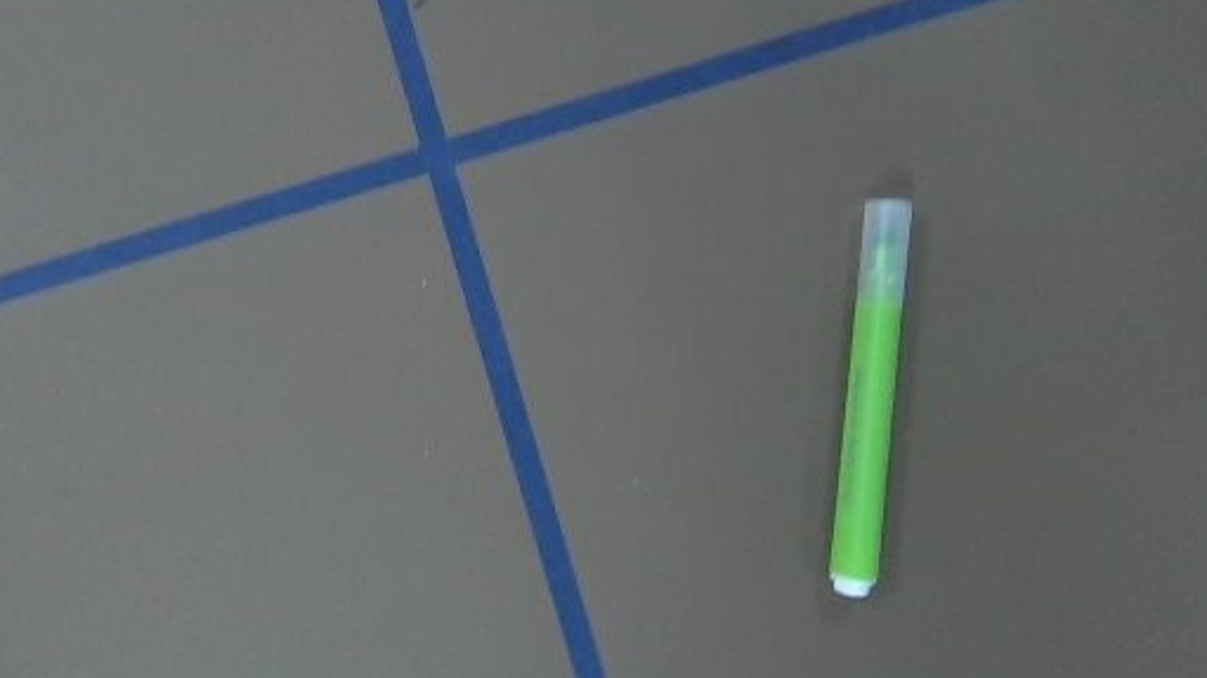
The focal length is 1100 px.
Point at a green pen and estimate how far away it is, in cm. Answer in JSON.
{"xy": [886, 216], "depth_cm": 37.9}
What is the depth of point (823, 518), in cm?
38.7
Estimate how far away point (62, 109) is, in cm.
40.0
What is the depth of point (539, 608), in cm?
38.8
